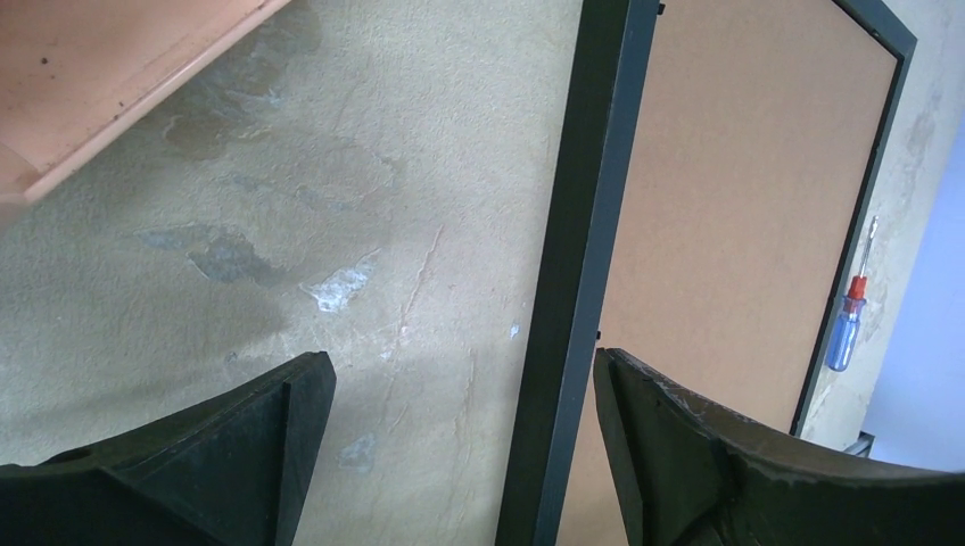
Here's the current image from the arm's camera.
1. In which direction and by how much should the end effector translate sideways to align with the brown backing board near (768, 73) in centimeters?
Right by 16.7 centimetres.
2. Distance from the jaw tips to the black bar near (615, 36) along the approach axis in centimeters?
11.7 centimetres.
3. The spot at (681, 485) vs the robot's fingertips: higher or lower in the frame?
Lower.
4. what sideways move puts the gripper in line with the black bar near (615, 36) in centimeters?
Right by 5.7 centimetres.
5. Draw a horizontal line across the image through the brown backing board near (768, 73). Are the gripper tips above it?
No.
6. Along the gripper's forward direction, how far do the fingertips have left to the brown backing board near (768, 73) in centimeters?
19.1 centimetres.
